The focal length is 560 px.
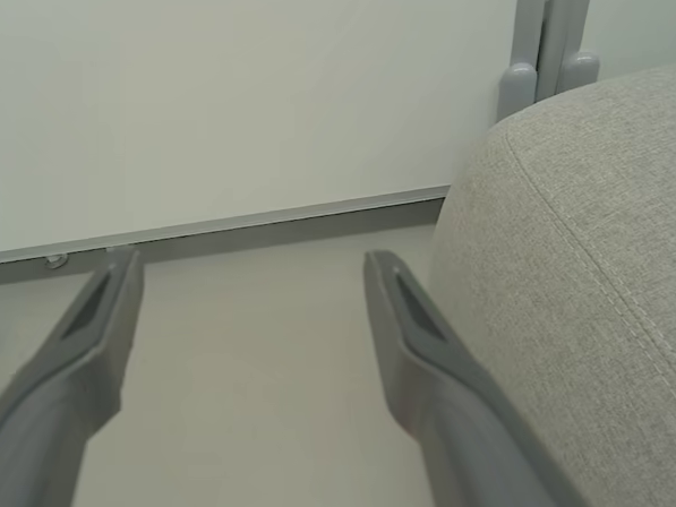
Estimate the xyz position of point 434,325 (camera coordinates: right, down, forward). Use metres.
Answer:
(0.015, 0.011, 0.094)

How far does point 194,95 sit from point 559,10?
16.13 inches

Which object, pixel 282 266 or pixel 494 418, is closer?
pixel 494 418

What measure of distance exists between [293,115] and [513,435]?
62.0cm

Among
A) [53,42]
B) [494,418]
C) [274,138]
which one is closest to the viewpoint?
[494,418]

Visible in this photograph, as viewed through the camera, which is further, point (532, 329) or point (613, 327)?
point (532, 329)

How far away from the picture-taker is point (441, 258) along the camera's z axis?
458mm

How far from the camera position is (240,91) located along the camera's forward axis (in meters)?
0.629

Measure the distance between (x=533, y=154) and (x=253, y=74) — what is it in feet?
1.168

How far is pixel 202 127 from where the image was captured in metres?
0.653

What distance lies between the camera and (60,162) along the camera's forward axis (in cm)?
65.1

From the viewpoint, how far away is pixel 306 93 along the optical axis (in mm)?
645

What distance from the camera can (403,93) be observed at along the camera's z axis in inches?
26.17

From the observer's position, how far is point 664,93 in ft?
1.218

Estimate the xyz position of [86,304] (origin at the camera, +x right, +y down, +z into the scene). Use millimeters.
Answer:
(-42, 9, 89)

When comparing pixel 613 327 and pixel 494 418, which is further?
pixel 613 327

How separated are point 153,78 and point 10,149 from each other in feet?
0.695

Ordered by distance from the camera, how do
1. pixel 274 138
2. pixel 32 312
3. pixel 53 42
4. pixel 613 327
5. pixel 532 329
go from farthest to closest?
pixel 32 312 > pixel 274 138 > pixel 53 42 > pixel 532 329 > pixel 613 327

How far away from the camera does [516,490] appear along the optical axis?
6.9cm

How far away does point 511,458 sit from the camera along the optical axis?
0.073m

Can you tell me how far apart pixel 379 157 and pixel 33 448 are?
676 mm

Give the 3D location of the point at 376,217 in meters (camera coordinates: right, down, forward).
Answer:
(0.055, -0.053, 0.847)

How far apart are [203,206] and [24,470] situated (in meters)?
0.689
